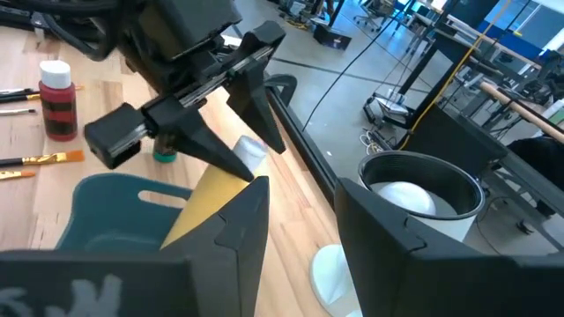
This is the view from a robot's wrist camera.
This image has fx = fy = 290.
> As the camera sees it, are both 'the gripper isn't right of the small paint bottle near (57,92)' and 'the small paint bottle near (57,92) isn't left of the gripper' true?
no
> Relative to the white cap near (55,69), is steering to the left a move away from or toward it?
toward
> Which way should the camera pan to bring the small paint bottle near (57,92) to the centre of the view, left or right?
left
